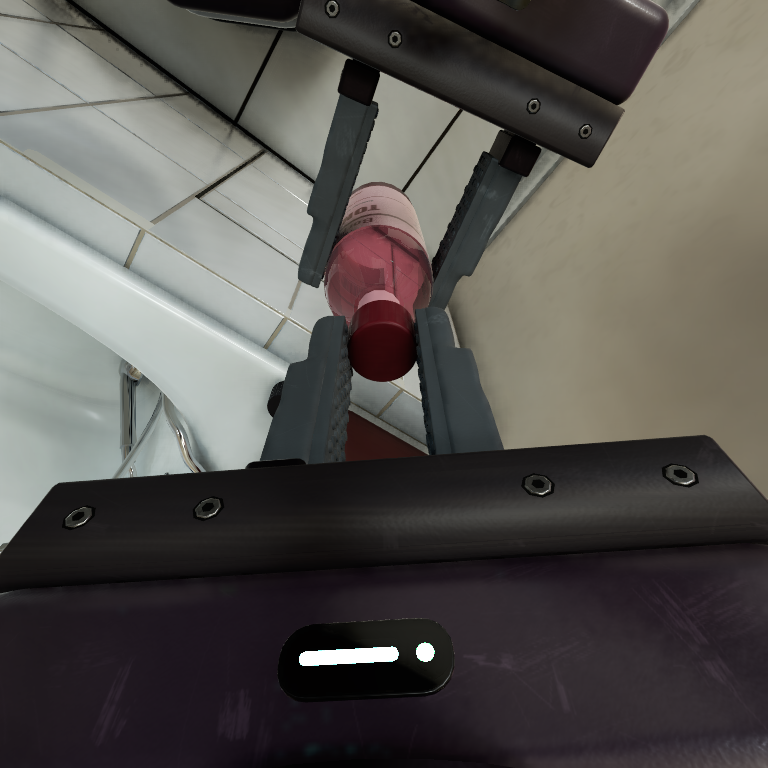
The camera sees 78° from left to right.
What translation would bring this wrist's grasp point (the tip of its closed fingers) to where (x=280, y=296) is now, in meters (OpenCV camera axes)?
(-0.112, -0.079, 0.348)

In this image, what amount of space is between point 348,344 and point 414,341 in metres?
0.021

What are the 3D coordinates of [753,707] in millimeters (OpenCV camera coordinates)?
(35, 30, 44)

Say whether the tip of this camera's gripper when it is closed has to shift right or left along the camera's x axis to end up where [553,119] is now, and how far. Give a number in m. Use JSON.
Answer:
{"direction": "right", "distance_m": 0.058}

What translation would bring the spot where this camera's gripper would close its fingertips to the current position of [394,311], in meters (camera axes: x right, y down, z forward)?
(0.004, -0.007, -0.010)

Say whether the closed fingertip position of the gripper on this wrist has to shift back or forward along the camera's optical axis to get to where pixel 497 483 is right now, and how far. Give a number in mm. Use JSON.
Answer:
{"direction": "back", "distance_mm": 92}

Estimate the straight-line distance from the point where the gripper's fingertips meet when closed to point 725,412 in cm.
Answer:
32.8

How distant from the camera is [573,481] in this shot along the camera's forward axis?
7.0cm

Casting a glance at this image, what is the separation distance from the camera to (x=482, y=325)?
2.535 ft

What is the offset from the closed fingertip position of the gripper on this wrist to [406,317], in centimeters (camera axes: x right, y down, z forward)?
(0.8, -0.6, -0.7)

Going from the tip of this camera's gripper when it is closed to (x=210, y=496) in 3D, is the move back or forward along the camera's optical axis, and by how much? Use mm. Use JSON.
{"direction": "back", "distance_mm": 88}

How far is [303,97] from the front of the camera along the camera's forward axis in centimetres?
85.2

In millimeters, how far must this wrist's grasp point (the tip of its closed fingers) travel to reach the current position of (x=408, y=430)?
416

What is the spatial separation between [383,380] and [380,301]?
2.6cm

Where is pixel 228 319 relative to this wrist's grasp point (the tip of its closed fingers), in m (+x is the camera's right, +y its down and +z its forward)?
(-0.161, -0.051, 0.325)

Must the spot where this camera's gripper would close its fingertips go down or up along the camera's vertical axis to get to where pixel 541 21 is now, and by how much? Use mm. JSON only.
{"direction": "up", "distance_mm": 96}

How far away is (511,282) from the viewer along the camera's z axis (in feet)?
2.509

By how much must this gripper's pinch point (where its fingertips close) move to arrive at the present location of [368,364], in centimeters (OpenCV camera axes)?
(-0.5, 1.0, -0.9)

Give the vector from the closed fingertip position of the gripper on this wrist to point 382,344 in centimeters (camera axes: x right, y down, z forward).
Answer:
(0.0, 0.4, -1.3)

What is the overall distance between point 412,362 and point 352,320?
0.98 inches
